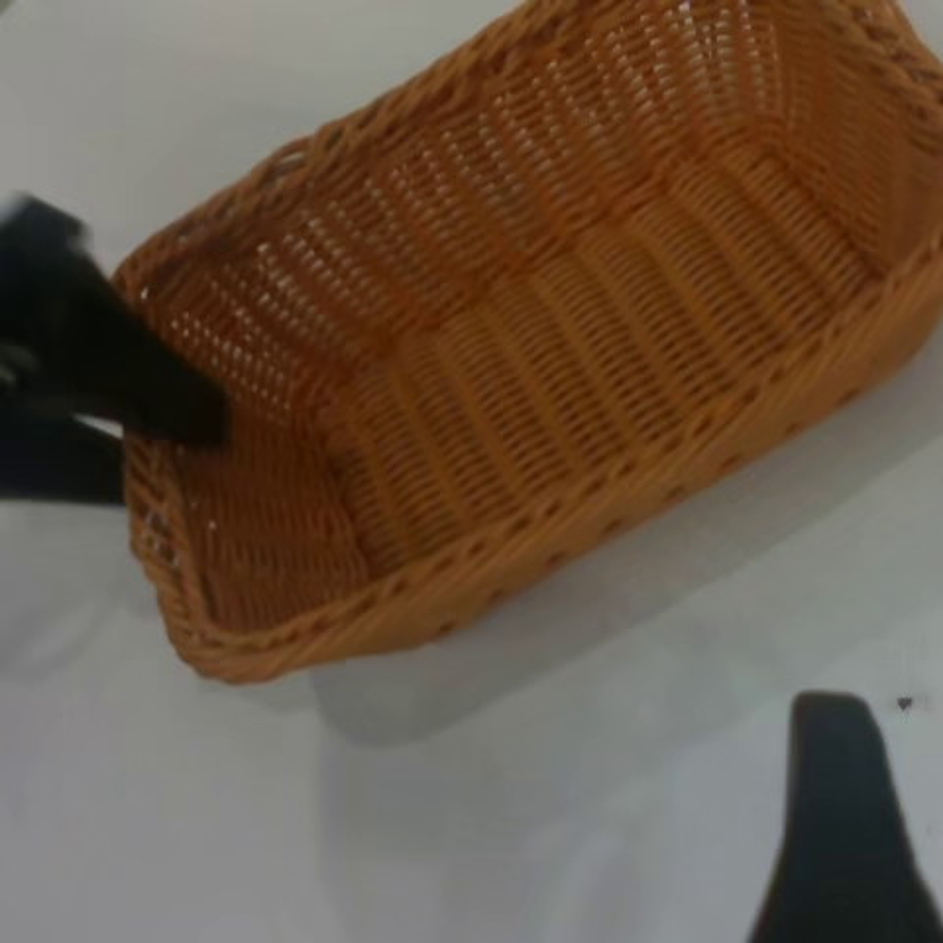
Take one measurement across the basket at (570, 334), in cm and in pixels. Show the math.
Real size ≈ 28.1 cm
Opposite edges: (129, 531), (933, 56)
Size in the image = √((933 - 129)² + (531 - 56)²) = 934 px
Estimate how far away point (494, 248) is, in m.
0.462
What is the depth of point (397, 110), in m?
0.406
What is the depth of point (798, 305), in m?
0.424
